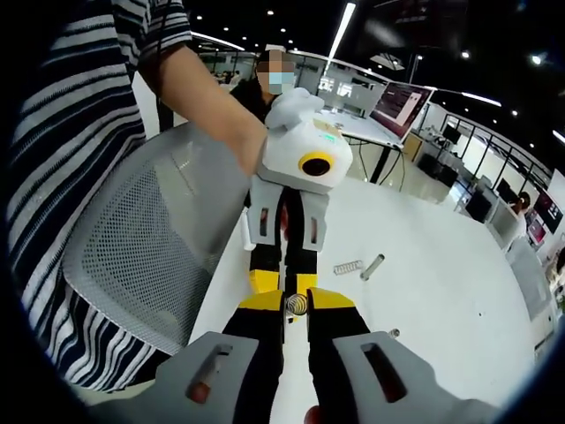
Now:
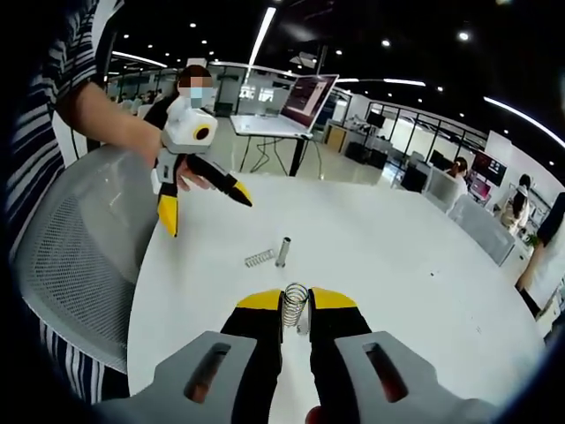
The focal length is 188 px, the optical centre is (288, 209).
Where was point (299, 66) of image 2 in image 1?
[379, 66]
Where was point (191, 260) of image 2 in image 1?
hidden
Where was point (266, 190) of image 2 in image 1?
[354, 195]
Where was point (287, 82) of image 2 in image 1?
[367, 80]
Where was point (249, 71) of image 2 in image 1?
[328, 64]
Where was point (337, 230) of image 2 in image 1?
[415, 252]
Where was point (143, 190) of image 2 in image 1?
[231, 176]
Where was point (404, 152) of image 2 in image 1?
[474, 174]
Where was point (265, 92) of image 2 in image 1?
[343, 87]
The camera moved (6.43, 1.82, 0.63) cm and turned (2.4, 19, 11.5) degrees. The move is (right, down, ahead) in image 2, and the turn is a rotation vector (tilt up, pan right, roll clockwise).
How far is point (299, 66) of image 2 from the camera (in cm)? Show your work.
Match in image 1: (379, 66)
Lens distortion: too large to triangulate
Depth by eye ≈ 412.8 cm
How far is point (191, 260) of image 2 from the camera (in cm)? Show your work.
Match in image 1: hidden, so can't triangulate
Depth by eye ≈ 26.2 cm
